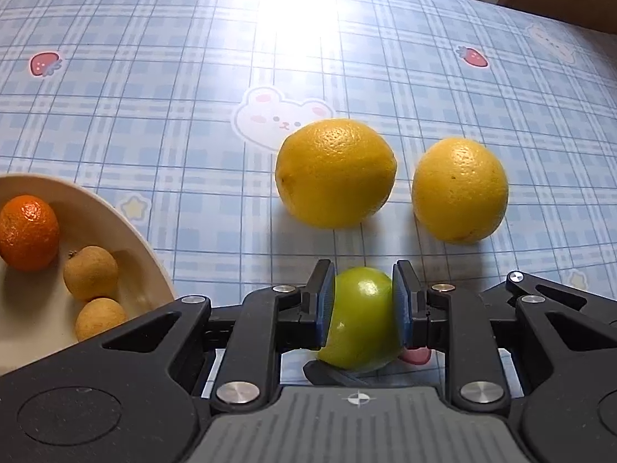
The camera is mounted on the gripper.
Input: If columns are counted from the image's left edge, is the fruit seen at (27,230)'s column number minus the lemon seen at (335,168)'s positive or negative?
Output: negative
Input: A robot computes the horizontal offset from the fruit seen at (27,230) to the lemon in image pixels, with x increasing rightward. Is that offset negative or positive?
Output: positive
